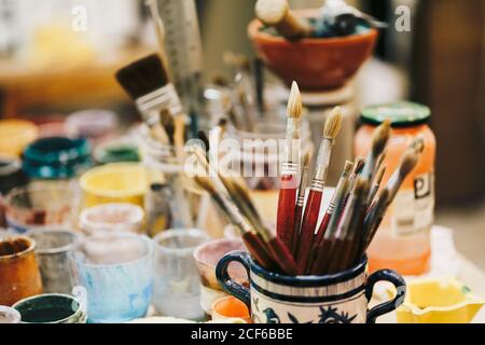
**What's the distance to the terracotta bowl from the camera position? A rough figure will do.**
approx. 39 inches

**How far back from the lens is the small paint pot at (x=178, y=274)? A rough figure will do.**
approx. 35 inches

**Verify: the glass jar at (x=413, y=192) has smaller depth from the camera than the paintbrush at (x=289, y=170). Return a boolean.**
false

